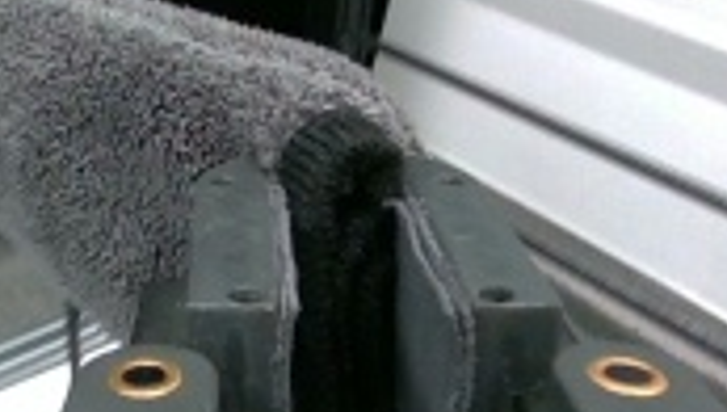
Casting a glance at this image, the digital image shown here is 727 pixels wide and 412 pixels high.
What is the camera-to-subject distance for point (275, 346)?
7.6cm

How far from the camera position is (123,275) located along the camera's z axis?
12.1 centimetres

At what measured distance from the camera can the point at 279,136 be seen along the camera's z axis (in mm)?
112

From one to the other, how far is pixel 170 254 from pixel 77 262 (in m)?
0.022

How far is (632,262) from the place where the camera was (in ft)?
5.301

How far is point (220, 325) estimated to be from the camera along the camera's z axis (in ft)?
0.245

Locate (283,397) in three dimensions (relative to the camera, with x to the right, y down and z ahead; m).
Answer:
(-0.007, 0.016, 0.079)

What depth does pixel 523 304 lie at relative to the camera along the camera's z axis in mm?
78

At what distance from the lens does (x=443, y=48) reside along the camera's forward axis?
1757 millimetres

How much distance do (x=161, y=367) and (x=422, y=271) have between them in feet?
0.096

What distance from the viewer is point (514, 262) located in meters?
0.085

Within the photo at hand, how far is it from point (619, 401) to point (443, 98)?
1750 mm

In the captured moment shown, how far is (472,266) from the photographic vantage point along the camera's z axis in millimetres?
84

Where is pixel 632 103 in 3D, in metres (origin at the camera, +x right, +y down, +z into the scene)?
(0.422, -0.166, 1.515)

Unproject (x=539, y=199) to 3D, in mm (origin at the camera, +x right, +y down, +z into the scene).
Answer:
(313, -13, 1714)

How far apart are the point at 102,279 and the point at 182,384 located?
0.062 m
